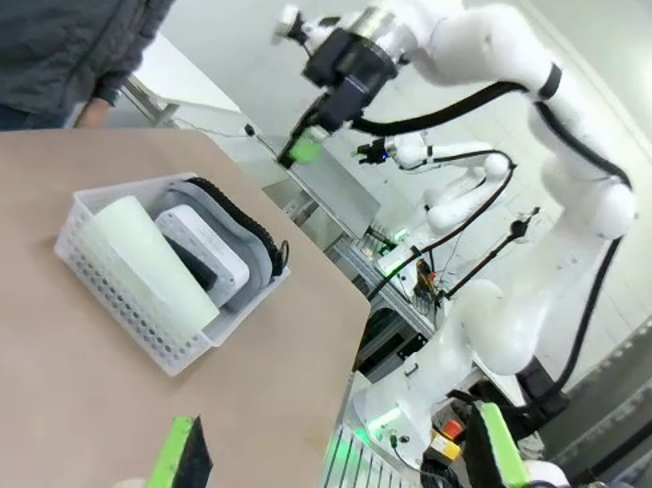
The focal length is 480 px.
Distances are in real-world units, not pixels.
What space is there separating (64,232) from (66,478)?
0.263 m

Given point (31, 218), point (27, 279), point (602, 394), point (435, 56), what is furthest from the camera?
point (602, 394)

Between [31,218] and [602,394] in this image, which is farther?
[602,394]

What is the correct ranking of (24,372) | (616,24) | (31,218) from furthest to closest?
(616,24)
(31,218)
(24,372)

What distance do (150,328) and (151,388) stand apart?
62 millimetres

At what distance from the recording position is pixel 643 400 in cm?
255.0

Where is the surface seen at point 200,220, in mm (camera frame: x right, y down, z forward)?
(-162, -32, 608)

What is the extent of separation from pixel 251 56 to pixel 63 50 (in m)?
3.100

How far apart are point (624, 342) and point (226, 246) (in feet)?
12.203

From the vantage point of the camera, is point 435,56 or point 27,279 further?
point 435,56

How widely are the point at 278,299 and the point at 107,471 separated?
0.485 meters

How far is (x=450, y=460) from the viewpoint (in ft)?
3.246

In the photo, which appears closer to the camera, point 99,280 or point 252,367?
point 99,280

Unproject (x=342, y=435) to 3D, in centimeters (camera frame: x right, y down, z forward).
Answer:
(3.1, 35.0, 83.5)

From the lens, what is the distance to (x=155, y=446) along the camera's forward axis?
389mm

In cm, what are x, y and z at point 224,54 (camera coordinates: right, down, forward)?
(-72.2, -139.7, 328.6)

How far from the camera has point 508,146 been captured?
130.16 inches

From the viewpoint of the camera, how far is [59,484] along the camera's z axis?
0.941ft

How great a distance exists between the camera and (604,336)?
330.5 centimetres

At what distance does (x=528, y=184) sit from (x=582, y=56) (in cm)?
106.8

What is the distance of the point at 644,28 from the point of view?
2.436 meters

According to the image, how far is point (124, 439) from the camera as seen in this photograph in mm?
367

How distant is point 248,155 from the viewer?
2290 millimetres
